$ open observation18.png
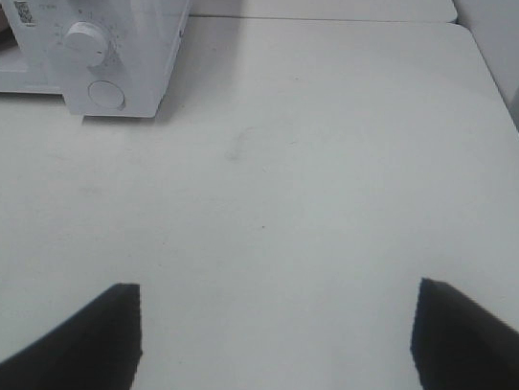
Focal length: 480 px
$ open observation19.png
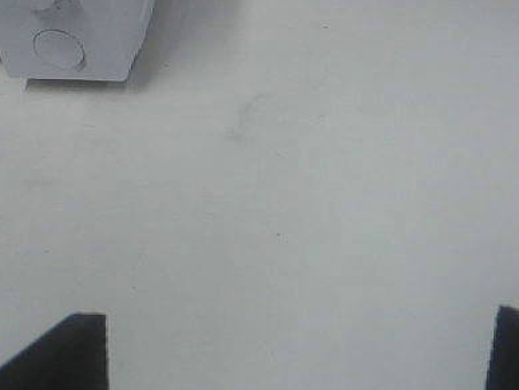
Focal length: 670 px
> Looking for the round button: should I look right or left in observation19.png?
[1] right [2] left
[2] left
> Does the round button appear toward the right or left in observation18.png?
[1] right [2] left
[2] left
